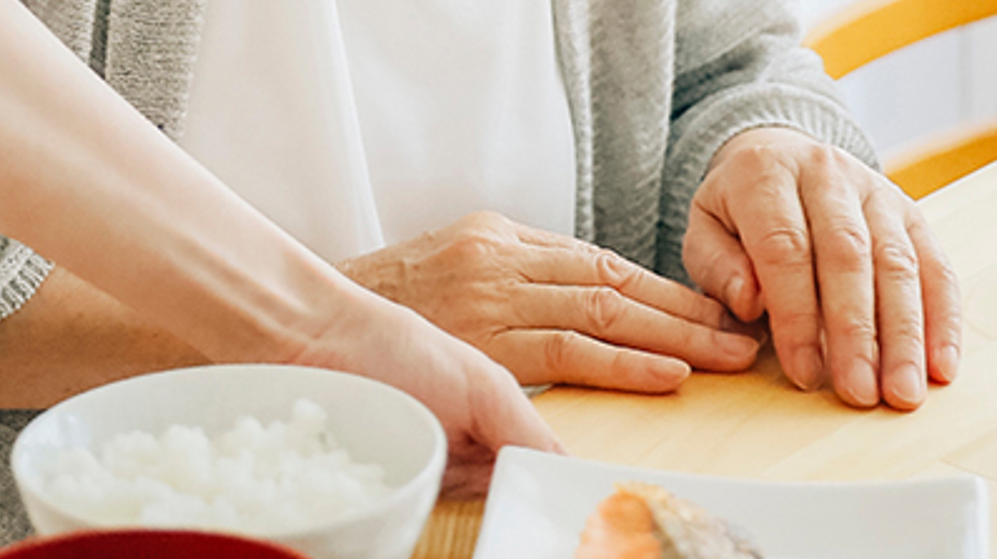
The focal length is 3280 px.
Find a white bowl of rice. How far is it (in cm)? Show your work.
Pixel: (244, 464)
Endpoints: (18, 444), (439, 480)
Size in pixels = √((439 - 18)² + (480 - 444)²) = 423 px
Real size ≈ 12.5 cm
Distance from the camera = focal length · real size / size in pixels = 3280 · 12.5 / 423 = 96.9 cm
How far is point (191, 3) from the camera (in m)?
1.292
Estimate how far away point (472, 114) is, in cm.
140.6
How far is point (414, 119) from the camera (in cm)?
139.7
